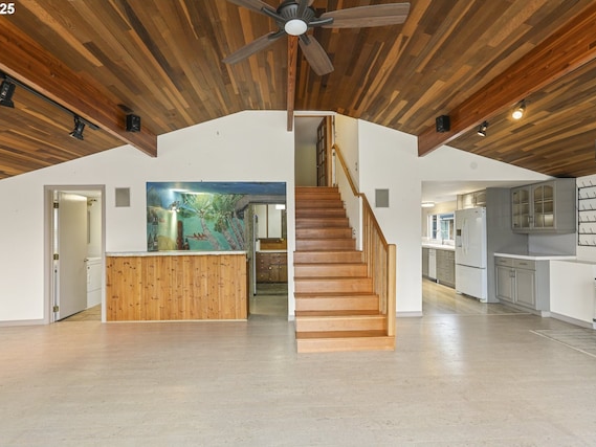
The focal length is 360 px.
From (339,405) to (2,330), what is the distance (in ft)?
16.6

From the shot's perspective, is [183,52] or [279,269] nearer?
[183,52]

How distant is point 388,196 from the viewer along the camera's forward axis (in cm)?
570

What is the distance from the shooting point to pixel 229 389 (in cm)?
311

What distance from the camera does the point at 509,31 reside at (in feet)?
9.32

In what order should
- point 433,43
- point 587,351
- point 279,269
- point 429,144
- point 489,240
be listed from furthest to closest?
point 279,269
point 489,240
point 429,144
point 587,351
point 433,43

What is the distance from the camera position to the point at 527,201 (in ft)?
20.4

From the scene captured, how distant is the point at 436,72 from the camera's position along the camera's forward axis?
3.66 m

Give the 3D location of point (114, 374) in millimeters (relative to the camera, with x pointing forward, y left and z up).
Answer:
(3495, 1775, -1461)

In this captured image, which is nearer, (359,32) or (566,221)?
(359,32)

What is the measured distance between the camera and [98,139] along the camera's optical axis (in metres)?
5.01

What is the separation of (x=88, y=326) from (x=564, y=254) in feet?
24.7

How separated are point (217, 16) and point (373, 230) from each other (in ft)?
9.93

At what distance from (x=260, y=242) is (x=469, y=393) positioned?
639cm

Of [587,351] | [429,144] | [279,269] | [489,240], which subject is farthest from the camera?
[279,269]

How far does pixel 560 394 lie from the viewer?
2962mm

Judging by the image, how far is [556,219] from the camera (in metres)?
5.60

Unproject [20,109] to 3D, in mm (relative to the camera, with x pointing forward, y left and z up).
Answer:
(3534, 2710, 1115)

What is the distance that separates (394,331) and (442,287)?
15.8 ft

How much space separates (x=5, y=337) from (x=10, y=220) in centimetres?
172

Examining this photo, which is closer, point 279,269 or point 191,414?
point 191,414

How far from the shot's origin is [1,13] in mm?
2411

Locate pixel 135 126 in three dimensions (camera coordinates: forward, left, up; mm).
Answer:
(4427, 1992, 1196)
